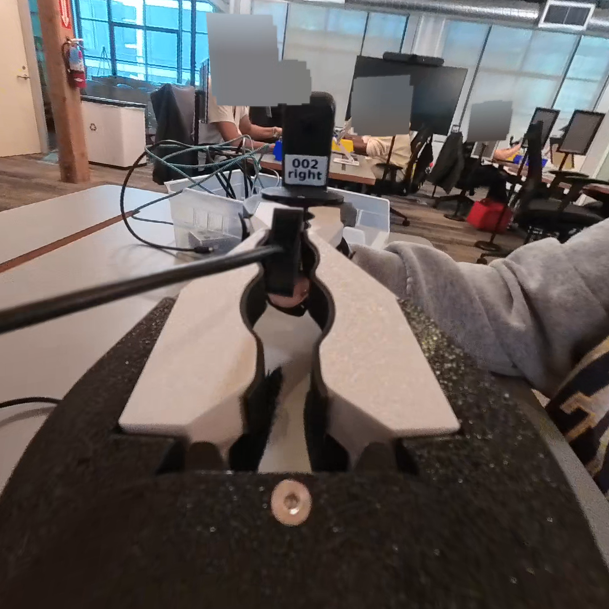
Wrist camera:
(1) What's the 3D distance the grey sleeve seen at (495, 291) to the hub seen at (283, 256), in inches?
Solution: 12 inches.
(2) How far is the point at (153, 281) to the tabletop seen at (14, 366), in inches?
Solution: 11 inches.
(3) Let me know the depth of the hub seen at (283, 256). Report lengths in inches.
Solution: 5 inches.
(4) Compare the depth of the grey sleeve seen at (495, 291) and the point at (494, 183). Which is farther?
Solution: The point at (494, 183).
(5) So how far away from us is the point at (303, 161) in this picture, in inches?
Solution: 12 inches.
(6) what depth is the tabletop seen at (14, 366) at
Report lengths in inches.
Solution: 10 inches.
(7) Is it the case that the point at (158, 280) is closer to the camera than the point at (330, 222)? Answer yes or no.
Solution: Yes.
